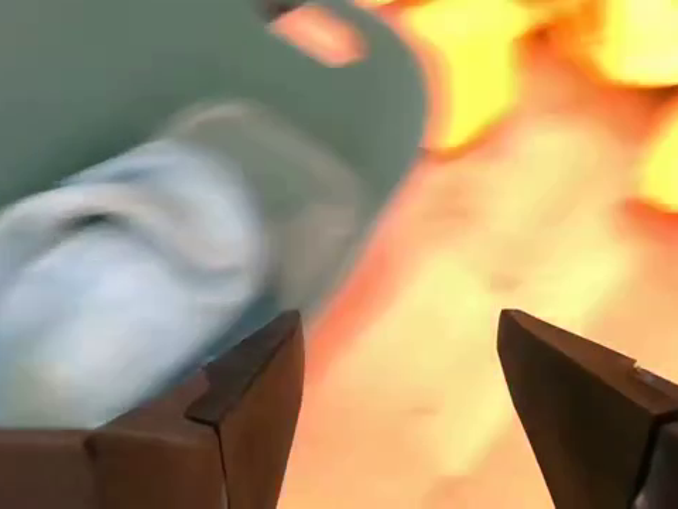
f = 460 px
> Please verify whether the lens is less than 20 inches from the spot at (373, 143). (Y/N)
Y
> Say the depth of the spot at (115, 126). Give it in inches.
Maybe 10.7 inches.
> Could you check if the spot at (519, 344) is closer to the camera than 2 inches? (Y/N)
N
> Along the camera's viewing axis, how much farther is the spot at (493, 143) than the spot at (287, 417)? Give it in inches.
Roughly 9.4 inches.
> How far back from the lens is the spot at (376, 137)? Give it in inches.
Its depth is about 10.1 inches.
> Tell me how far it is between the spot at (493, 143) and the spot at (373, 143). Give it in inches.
roughly 4.7 inches
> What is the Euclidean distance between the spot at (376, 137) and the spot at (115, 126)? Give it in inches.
About 6.0 inches, straight-line.
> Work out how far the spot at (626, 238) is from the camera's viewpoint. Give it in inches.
Its depth is about 12.1 inches.
